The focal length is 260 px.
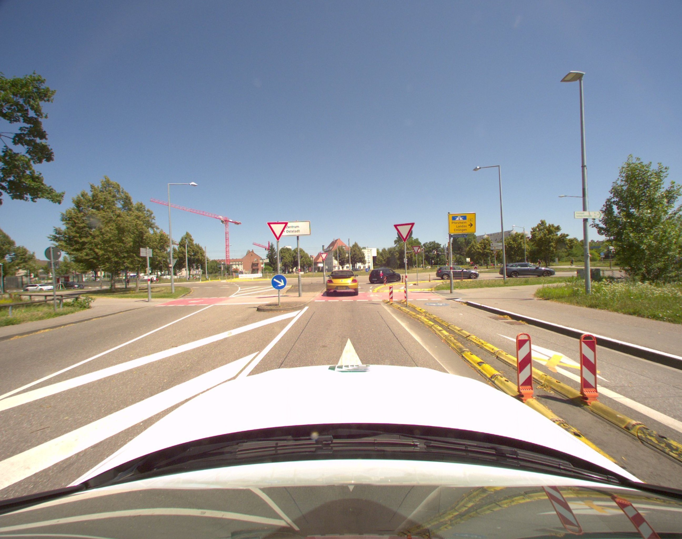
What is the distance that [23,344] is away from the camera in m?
6.58

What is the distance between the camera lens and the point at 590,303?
7864mm

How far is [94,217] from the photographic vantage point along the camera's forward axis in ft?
87.1

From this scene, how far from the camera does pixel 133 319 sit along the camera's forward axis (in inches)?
380

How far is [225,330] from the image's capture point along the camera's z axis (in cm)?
668

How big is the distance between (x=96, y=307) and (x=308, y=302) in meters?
13.0

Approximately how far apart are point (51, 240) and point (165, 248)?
39.8 feet

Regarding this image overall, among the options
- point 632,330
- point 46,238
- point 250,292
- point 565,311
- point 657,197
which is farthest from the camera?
point 46,238

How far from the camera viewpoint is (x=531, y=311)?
7.66 metres

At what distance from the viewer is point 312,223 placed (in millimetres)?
13949

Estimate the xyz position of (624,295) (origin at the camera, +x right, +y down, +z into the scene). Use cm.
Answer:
(859, 82, 787)

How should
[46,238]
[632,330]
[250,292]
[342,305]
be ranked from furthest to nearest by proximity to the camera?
1. [46,238]
2. [250,292]
3. [342,305]
4. [632,330]

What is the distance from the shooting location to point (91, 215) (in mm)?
27466

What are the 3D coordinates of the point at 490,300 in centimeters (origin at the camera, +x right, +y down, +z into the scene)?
(591, 131, 1043)

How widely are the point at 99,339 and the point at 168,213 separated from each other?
1923 cm

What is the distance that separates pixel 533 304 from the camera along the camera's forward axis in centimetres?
872

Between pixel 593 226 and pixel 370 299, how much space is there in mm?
12446

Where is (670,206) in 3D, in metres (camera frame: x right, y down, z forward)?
(14.47, -2.71, 11.37)

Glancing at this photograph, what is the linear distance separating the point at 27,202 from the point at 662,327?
24.6 m

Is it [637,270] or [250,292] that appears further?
[250,292]

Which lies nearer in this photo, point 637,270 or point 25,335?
point 25,335

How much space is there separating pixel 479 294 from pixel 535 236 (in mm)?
54520

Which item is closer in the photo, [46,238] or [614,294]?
[614,294]
